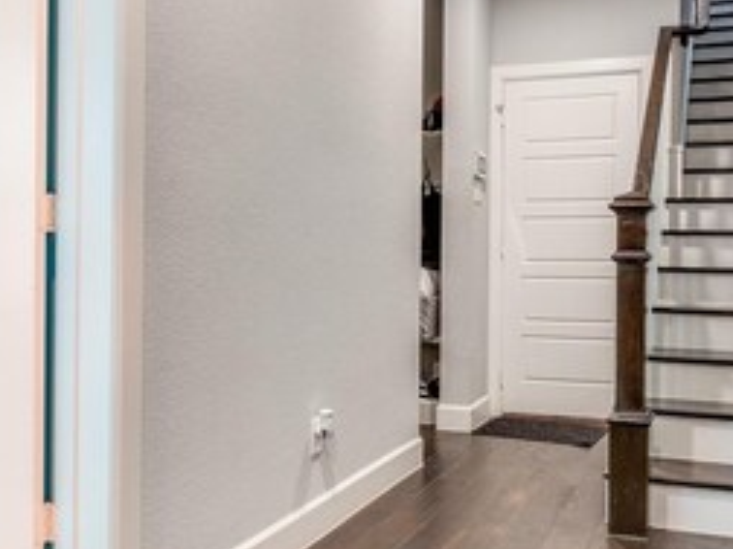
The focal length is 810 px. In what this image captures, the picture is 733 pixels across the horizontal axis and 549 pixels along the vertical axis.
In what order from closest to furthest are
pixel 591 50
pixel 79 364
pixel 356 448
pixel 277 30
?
pixel 79 364
pixel 277 30
pixel 356 448
pixel 591 50

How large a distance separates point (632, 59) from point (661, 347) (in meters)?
1.81

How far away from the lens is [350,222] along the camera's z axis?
2.96 meters

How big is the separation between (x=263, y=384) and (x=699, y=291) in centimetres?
200

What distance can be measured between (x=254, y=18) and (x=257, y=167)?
0.42 metres

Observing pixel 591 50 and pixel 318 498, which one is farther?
pixel 591 50

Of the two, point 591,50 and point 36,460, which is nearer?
point 36,460

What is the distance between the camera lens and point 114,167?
1.83 m

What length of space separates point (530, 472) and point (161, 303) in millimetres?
2024

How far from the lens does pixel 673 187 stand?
4058mm

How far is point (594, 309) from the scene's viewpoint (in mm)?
4429

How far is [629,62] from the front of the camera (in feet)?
14.2

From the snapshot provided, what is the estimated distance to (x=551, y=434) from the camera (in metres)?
4.10

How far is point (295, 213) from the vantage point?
2.59 meters

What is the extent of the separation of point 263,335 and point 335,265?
0.52 metres

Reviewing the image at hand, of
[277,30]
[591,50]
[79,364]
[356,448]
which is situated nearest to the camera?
[79,364]

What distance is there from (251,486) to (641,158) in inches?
69.9

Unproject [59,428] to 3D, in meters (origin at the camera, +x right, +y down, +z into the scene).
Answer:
(-0.67, 0.34, 1.91)

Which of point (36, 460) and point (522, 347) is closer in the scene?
point (36, 460)

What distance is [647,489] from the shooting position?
104 inches

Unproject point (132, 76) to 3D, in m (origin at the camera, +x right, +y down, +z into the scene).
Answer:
(-0.50, -0.44, 1.86)

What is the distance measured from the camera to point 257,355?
7.85ft

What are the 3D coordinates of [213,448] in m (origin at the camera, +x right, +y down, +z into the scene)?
(-0.39, 0.46, 2.20)
